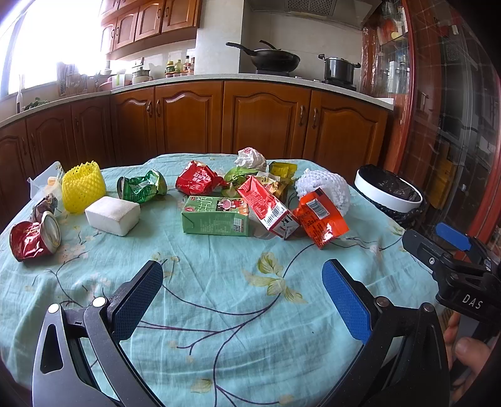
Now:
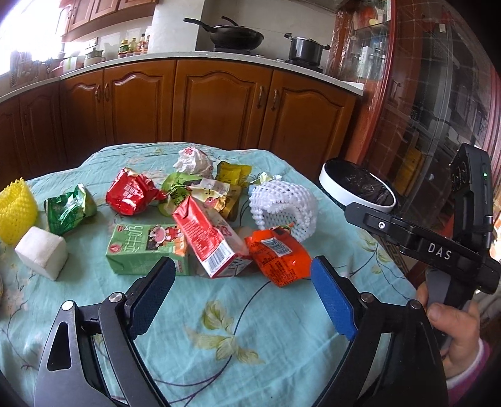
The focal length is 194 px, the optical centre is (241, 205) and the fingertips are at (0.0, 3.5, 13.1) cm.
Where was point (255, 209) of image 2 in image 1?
[300, 191]
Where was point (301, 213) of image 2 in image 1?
[336, 193]
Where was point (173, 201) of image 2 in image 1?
[234, 187]
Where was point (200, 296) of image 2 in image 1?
[257, 248]
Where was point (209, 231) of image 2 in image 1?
[268, 198]
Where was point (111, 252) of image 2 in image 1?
[187, 211]
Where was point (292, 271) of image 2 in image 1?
[330, 231]
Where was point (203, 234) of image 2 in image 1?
[262, 201]
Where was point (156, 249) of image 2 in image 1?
[224, 212]
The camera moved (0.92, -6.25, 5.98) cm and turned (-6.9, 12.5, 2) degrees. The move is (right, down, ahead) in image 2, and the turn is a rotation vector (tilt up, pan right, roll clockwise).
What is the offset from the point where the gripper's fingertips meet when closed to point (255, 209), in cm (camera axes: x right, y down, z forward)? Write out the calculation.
Same point in image 1: (300, 191)
Lens distortion: small
With the camera's turn undone = (300, 191) rotated by (6.9, -12.5, -2) degrees = (256, 167)
Shift in y = 167 - 209 = -42 px
Pixels from centre = 167 - 205 = -38 px
Depth = (focal length · move down - pixels from centre · move ahead) / shift = (194 · (-6.25) - (-38) · 5.98) / (-42) = (-1212.5 - (-227.24)) / (-42) = -985.26 / (-42) = 23.5 cm
Right of the camera = (x - centre x) · depth / focal length = (255 - 241) · 23.5 / 194 = 1.7 cm
Down from the camera = (y - centre y) · depth / focal length = (209 - 205) · 23.5 / 194 = 0.5 cm
From the fingertips = (right, down, depth) - fingertips = (1.7, 0.5, 23.5) - (0.0, 3.5, 13.1) = (1.7, -3.0, 10.4) cm
Is that point where the fingertips would close? no
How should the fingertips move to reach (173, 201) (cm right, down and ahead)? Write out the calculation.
Same point in image 1: (234, 187)
Lens distortion: small
With the camera's turn undone = (234, 187) rotated by (6.9, -12.5, -2) degrees = (189, 163)
Shift in y = 163 - 201 = -38 px
Pixels from centre = 163 - 205 = -42 px
Depth = (focal length · move down - pixels from centre · move ahead) / shift = (194 · (-6.25) - (-42) · 5.98) / (-38) = (-1212.5 - (-251.16)) / (-38) = -961.34 / (-38) = 25.3 cm
Right of the camera ≈ -9.3 cm
Down from the camera ≈ -0.6 cm
From the fingertips = (right, down, depth) - fingertips = (-9.3, -0.6, 25.3) - (0.0, 3.5, 13.1) = (-9.3, -4.1, 12.2) cm
Is that point where the fingertips would close? no
